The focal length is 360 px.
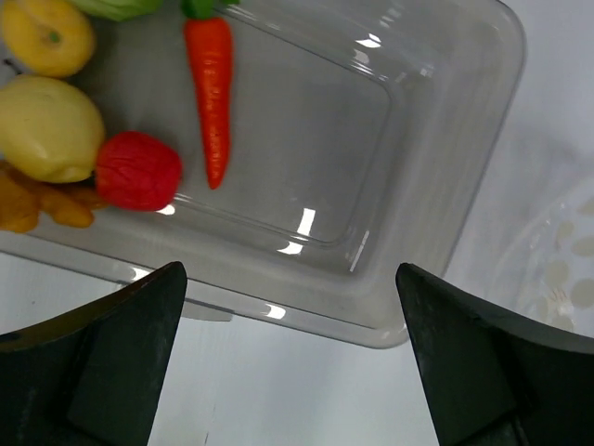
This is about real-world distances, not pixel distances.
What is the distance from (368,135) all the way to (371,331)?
0.648 ft

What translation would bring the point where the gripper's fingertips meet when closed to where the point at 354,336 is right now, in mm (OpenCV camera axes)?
(50, 76, 163)

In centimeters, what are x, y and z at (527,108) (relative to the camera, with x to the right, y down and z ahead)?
(26.3, -13.5, 41.0)

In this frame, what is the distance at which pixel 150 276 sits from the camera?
0.126 m

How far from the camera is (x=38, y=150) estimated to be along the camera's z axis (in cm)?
25.9

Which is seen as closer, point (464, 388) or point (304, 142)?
point (464, 388)

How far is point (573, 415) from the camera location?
0.061 metres

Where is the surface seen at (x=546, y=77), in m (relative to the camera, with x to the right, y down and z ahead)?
(0.283, -0.170, 0.408)

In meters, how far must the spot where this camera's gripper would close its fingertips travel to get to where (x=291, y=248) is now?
0.233

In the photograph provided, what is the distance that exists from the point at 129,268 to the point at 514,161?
1.377 feet

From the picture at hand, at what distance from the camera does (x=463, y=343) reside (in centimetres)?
9.6

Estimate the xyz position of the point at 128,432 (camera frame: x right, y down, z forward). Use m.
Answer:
(-0.048, 0.058, 0.100)

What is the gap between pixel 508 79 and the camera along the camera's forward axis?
0.307 metres

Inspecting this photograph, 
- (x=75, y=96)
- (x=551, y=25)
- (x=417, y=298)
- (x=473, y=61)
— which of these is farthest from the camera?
(x=551, y=25)

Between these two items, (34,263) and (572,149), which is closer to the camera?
(34,263)

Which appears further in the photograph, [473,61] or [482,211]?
[482,211]

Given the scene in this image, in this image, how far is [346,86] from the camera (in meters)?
0.368

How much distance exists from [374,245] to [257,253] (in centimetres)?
12.8

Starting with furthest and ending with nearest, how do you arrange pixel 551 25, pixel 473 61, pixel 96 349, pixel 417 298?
1. pixel 551 25
2. pixel 473 61
3. pixel 417 298
4. pixel 96 349

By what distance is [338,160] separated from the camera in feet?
1.237

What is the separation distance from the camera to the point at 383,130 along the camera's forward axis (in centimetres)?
38.1

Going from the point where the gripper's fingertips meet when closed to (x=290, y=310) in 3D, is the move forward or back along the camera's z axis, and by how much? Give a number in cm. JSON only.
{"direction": "forward", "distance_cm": 15.2}

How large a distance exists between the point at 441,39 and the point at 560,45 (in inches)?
7.02

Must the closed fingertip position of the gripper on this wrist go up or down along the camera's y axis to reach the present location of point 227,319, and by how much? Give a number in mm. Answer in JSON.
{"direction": "down", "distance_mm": 55}

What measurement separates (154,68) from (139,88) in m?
0.023

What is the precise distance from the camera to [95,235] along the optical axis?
30.3 cm

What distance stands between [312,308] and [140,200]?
17.2 centimetres
